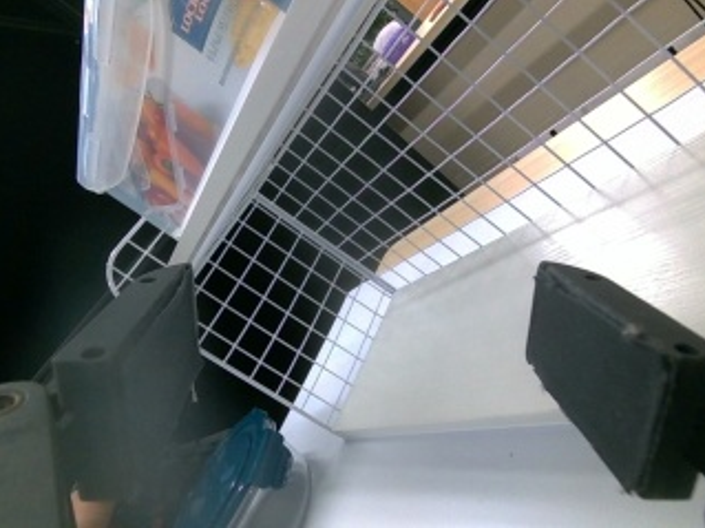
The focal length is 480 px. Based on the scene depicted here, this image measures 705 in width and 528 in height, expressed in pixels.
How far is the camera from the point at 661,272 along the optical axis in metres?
0.222

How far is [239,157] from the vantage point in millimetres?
178

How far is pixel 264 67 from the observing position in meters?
0.140

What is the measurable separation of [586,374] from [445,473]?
21.9 centimetres

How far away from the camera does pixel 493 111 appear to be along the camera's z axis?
4.976ft

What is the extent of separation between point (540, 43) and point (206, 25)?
1.441 meters

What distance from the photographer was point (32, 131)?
1356 mm

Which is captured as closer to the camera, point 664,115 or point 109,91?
point 109,91

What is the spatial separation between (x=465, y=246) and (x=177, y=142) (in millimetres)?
274

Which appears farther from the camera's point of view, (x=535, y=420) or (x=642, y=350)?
(x=535, y=420)

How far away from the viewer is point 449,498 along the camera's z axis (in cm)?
26.2

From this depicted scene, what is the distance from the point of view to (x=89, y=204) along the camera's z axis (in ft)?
4.592

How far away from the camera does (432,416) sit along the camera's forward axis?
11.72 inches

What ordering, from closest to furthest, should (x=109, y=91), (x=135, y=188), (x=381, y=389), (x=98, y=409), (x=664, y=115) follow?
(x=98, y=409)
(x=109, y=91)
(x=135, y=188)
(x=664, y=115)
(x=381, y=389)

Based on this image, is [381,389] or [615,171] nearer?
[615,171]

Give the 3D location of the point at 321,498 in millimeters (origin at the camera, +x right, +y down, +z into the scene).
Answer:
(-25, 186, 379)

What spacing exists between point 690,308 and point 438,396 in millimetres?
149

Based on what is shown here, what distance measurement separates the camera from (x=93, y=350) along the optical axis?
6.6cm

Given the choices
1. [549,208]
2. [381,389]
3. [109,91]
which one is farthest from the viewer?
[381,389]

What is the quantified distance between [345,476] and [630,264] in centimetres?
25.2

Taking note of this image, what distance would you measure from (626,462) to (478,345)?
0.233m

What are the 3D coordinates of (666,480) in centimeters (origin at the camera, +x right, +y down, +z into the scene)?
(4.5, 3.1, 7.2)

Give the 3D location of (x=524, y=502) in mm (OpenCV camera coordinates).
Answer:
(77, 107, 220)
